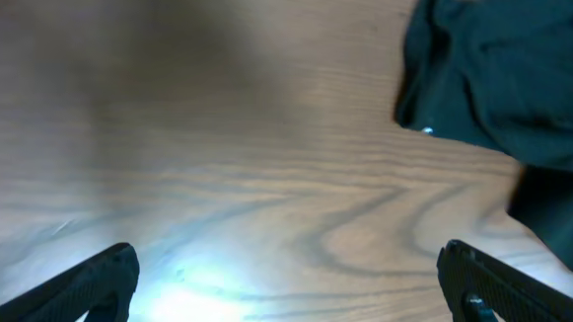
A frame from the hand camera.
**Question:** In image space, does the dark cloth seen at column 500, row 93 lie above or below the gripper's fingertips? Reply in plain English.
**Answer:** In the 2D image, the dark cloth seen at column 500, row 93 is above the gripper's fingertips.

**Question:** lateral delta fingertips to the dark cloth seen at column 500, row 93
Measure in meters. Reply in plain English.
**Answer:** Lining my fingers up with the dark cloth seen at column 500, row 93 takes a sideways move of 0.233m right.

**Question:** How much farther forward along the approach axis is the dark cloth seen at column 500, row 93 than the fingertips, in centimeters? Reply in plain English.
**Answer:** Measured along the approach axis, the fingertips are short of the dark cloth seen at column 500, row 93 by 26.8cm.

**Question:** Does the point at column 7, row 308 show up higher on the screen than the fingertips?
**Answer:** No.

